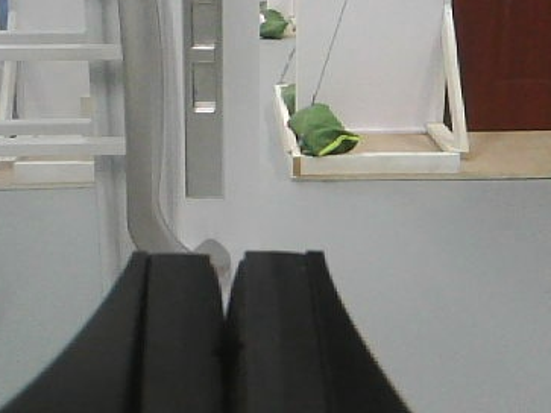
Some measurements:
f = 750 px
Question: Work out how far the handle at 143,11 is from the camera's viewpoint.
Options: 17.6 in | 31.6 in | 101.4 in | 56.6 in
Answer: 17.6 in

Question: Determine whether the surface at 547,321 is positioned at a distance of less than 100 in from the camera.
Options: No | Yes
Answer: Yes

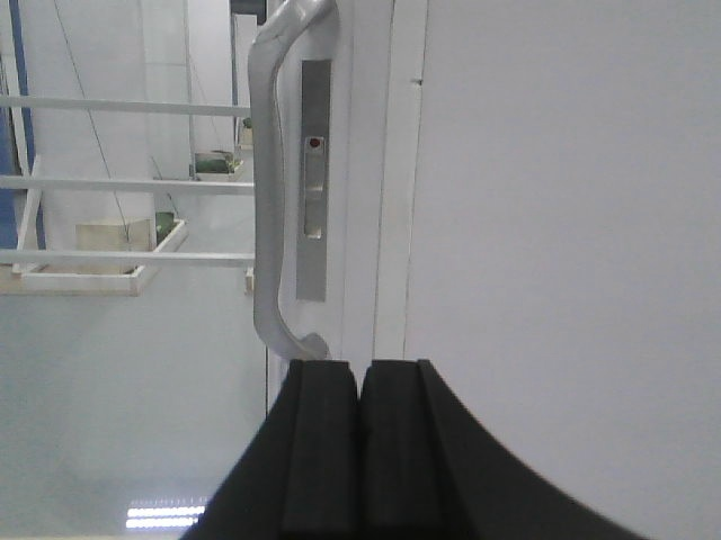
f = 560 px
Question: Work out how far the handle at 268,181 is from the camera's viewpoint.
Options: 38.1 in | 17.7 in | 175.9 in | 81.8 in
Answer: 17.7 in

Question: Determine whether the surface at 366,321 is positioned at a distance of less than 14 in from the camera.
Options: Yes | No
Answer: No

